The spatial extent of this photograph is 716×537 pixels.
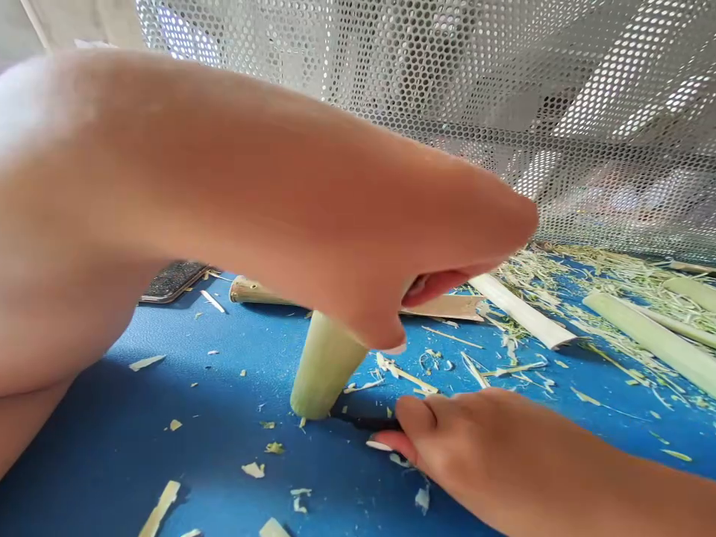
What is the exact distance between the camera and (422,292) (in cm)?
10.3

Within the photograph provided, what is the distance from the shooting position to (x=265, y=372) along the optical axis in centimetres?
18.7

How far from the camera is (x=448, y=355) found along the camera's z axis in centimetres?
23.5

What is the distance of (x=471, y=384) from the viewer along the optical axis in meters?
0.209

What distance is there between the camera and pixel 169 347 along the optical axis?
19.3 cm

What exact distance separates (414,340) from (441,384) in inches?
2.13

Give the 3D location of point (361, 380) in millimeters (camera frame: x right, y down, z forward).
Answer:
(3, 121, 195)

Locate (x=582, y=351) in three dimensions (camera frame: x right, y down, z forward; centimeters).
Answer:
(24.6, 12.1, 27.7)

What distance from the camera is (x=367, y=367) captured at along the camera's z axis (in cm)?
20.7

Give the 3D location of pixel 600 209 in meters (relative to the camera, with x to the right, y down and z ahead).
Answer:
(0.561, -0.183, 0.584)

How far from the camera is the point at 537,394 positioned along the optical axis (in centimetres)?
21.4

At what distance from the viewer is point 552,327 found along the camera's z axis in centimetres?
26.5

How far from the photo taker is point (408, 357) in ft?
0.740

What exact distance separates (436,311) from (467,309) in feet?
0.128

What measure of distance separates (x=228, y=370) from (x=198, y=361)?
0.028m
